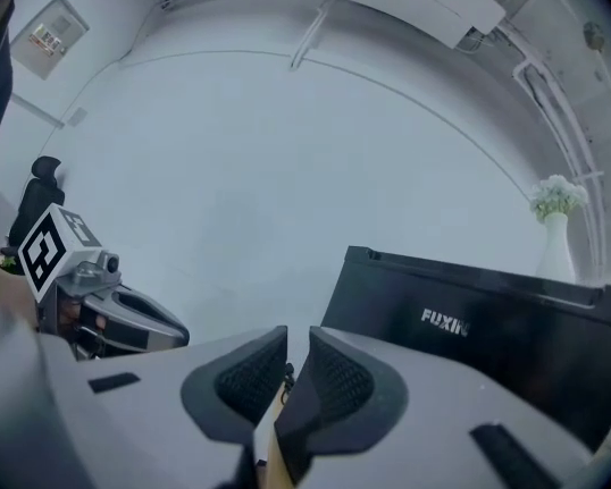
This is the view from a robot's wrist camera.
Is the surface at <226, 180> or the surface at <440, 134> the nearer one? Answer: surface at <226, 180>
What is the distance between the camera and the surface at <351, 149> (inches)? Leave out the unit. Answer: 24.9
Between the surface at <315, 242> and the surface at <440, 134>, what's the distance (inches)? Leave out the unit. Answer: 35.3
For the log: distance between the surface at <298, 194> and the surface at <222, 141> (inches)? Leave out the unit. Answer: 15.7
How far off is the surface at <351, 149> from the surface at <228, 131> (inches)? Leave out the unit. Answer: 20.3
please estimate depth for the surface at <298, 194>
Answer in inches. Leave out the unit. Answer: 23.8
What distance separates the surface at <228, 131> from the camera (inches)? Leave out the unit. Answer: 23.6
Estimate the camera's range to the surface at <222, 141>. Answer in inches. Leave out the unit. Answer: 23.4
